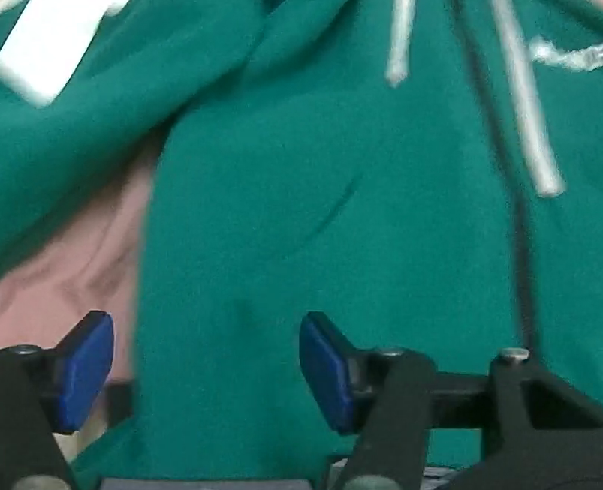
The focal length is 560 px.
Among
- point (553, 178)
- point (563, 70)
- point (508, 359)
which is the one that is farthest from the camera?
point (563, 70)

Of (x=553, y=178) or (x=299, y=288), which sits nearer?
(x=299, y=288)

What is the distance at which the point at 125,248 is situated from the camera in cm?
25.5

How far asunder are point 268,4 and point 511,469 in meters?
0.330

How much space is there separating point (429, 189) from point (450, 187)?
15 millimetres

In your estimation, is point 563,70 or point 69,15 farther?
point 563,70

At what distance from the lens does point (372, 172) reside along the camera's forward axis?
30.4 centimetres

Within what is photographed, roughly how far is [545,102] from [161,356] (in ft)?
1.180

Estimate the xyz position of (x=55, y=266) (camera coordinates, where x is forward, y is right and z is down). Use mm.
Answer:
(242, -112, 11)

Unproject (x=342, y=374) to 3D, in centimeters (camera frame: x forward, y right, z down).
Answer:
(11.1, 0.9, 2.6)

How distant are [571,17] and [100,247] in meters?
0.519

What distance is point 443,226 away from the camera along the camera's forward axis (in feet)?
0.987

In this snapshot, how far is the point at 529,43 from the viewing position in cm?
47.2

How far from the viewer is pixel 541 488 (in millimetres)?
65

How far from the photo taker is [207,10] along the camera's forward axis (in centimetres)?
27.4

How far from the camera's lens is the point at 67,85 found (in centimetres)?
25.0

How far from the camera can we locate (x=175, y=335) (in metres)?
0.220
